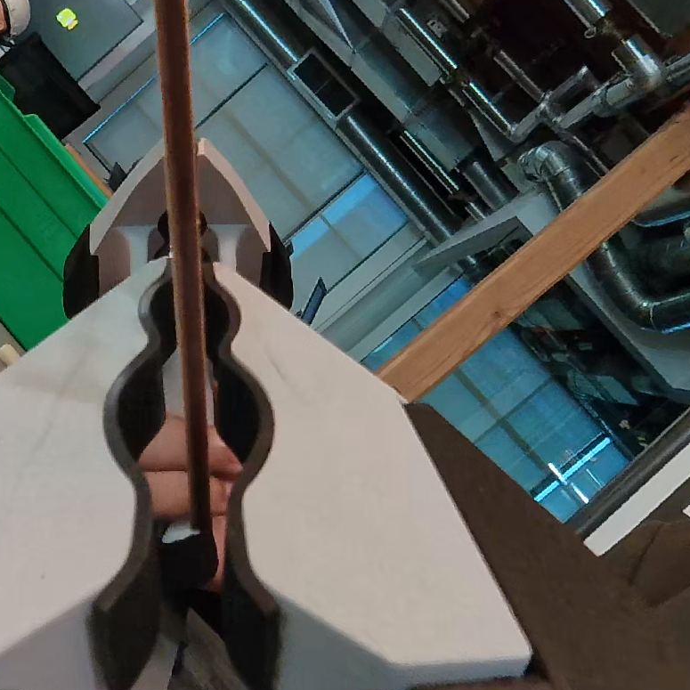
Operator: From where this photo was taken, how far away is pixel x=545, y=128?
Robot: 183.9 in
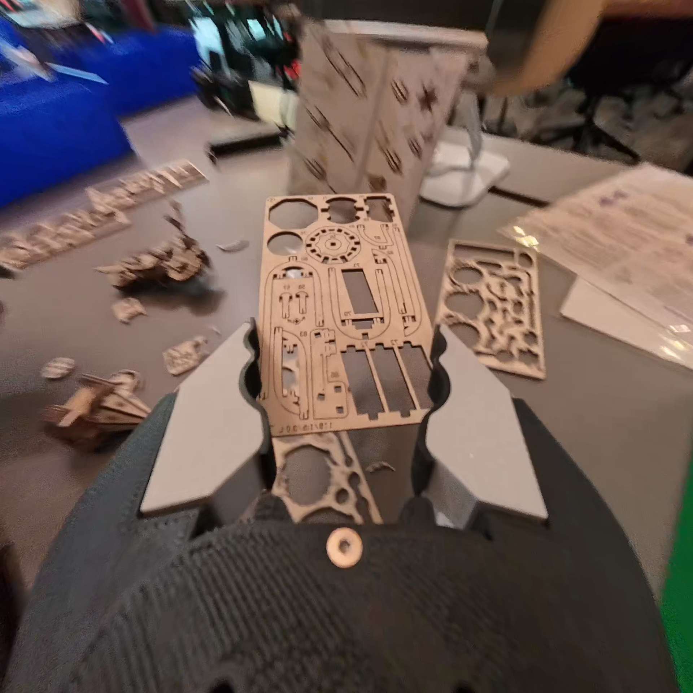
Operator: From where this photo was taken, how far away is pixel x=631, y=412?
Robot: 8.4 in
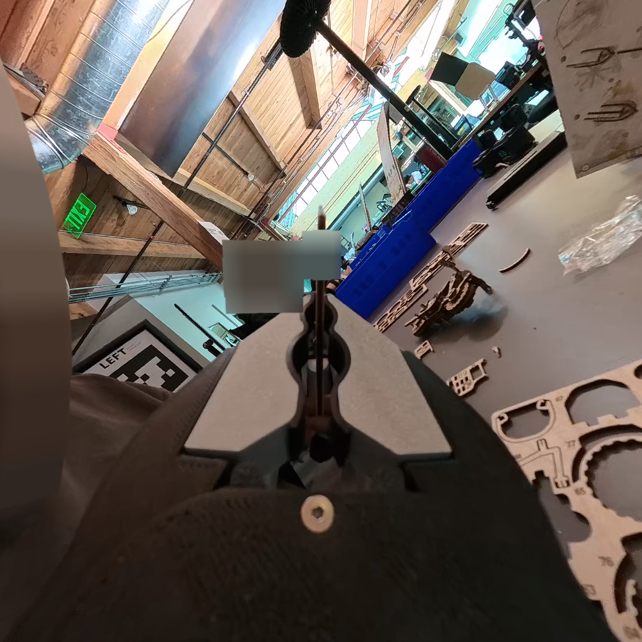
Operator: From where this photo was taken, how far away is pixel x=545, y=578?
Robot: 1.8 in
